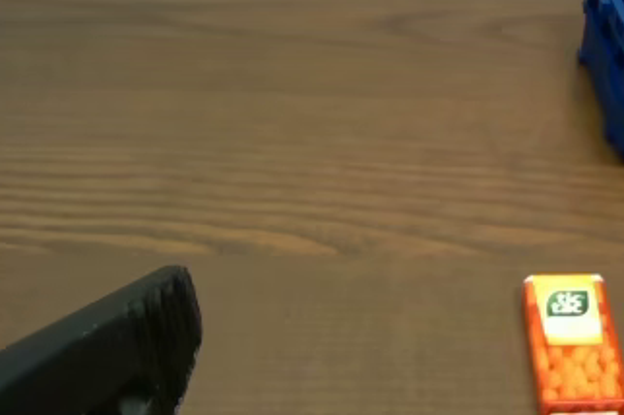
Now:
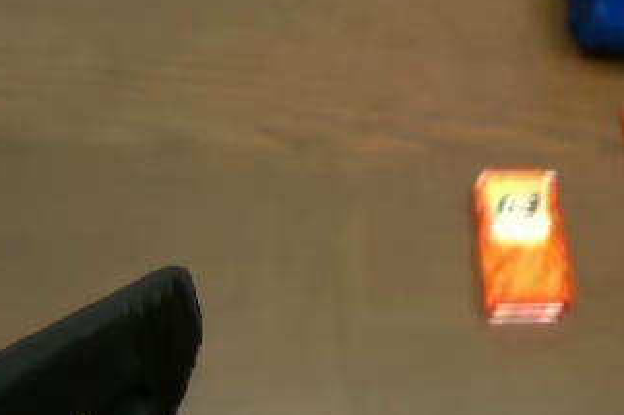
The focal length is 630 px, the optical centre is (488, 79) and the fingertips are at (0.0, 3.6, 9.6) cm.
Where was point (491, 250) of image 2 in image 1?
[544, 349]
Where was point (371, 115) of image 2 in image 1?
[417, 222]
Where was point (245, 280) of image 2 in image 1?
[299, 384]
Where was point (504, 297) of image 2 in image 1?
[561, 399]
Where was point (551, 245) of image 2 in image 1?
[604, 345]
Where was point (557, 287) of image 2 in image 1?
[613, 390]
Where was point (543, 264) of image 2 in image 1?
[598, 364]
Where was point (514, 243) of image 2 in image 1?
[566, 342]
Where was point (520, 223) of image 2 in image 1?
[571, 322]
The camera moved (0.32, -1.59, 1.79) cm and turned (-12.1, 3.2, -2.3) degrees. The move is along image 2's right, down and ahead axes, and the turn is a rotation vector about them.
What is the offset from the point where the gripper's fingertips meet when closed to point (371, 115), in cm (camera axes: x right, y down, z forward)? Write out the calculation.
In image 1: (417, 222)
Lens distortion: small
Corrected for the turn = (417, 222) rotated by (12.1, -3.2, 2.3) degrees = (380, 84)
Shift in y = 84 − 115 = -31 px
Pixels from centre = 84 − 79 = 5 px
Depth = (focal length × move down − pixels from centre × move ahead) ÷ shift = (630 × (-1.59) − 5 × 1.79) ÷ (-31) = (-1001.7 − 8.95) ÷ (-31) = -1010.65 ÷ (-31) = 32.6 cm
Right of the camera = (x − centre x) × depth ÷ focal length = (371 − 488) × 32.6 ÷ 630 = -6.1 cm
Down from the camera = (y − centre y) × depth ÷ focal length = (115 − 79) × 32.6 ÷ 630 = 1.9 cm
Offset = (right, down, depth) − fingertips = (-6.1, 1.9, 32.6) − (0.0, 3.6, 9.6) = (-6.1, -1.7, 23.0) cm
Is that point where the fingertips would close? no
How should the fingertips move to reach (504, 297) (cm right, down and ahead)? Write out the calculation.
In image 1: (561, 399)
Lens distortion: small
Corrected for the turn = (561, 399) rotated by (12.1, -3.2, 2.3) degrees = (512, 247)
Shift in y = 247 − 297 = -50 px
Pixels from centre = 247 − 79 = 168 px
Depth = (focal length × move down − pixels from centre × move ahead) ÷ shift = (630 × (-1.59) − 168 × 1.79) ÷ (-50) = (-1001.7 − 300.72) ÷ (-50) = -1302.42 ÷ (-50) = 26.0 cm
Right of the camera = (x − centre x) × depth ÷ focal length = (504 − 488) × 26.0 ÷ 630 = 0.7 cm
Down from the camera = (y − centre y) × depth ÷ focal length = (297 − 79) × 26.0 ÷ 630 = 9.0 cm
Offset = (right, down, depth) − fingertips = (0.7, 9.0, 26.0) − (0.0, 3.6, 9.6) = (0.7, 5.4, 16.4) cm
Is that point where the fingertips would close? no
